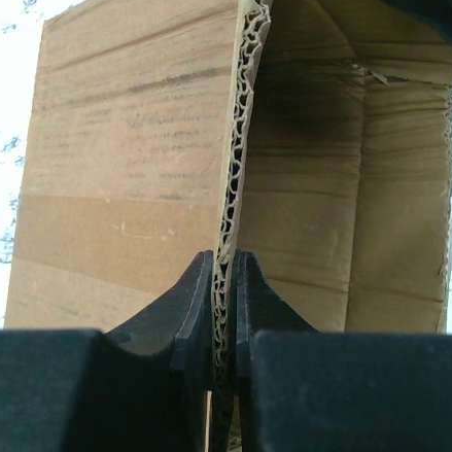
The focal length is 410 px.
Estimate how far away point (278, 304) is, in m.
0.09
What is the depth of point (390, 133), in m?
0.26
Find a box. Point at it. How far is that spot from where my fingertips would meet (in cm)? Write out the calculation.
Where the fingertips would meet: at (227, 261), depth ≈ 14.9 cm
Box: at (178, 142), depth ≈ 16.8 cm
Forward = object depth - fingertip depth = 16.8 - 14.9 = 1.9 cm
Right of the fingertips ≈ -2.1 cm
Down from the fingertips ≈ -4.7 cm
Straight-line distance = √(forward² + right² + down²) = √(1.9² + (-2.1)² + (-4.7)²) = 5.5 cm
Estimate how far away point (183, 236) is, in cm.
15.7
